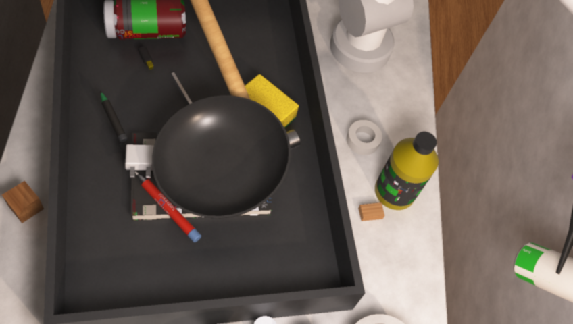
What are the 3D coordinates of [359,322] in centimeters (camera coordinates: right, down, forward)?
(9.7, 21.2, 84.5)

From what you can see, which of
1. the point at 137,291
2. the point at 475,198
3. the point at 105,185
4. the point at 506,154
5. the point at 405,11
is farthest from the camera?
the point at 475,198

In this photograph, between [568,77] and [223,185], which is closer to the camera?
[223,185]

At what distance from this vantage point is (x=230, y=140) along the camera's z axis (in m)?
0.951

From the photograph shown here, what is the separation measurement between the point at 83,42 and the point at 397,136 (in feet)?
1.780

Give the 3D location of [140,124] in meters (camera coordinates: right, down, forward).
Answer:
(-0.228, -0.058, 1.001)

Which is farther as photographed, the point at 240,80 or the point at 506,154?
the point at 506,154

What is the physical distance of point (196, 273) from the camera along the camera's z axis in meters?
0.896

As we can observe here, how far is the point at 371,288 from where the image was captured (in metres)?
0.921

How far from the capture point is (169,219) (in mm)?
930

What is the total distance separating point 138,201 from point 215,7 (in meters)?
0.407

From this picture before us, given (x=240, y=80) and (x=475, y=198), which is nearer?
(x=240, y=80)

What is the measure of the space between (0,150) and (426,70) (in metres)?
0.881

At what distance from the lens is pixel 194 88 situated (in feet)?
3.433

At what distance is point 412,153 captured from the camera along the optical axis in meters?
0.885

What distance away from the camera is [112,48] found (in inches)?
41.93

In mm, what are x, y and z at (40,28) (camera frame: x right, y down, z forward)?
(-576, -314, 1500)

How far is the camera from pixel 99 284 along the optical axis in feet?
2.855

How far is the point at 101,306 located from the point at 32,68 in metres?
0.416

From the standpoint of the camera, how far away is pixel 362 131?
3.446 feet

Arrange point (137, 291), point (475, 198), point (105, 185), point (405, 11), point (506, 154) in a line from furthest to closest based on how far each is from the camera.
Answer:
1. point (475, 198)
2. point (506, 154)
3. point (405, 11)
4. point (105, 185)
5. point (137, 291)

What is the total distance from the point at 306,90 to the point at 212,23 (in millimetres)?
200

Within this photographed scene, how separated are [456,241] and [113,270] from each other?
2.881 feet
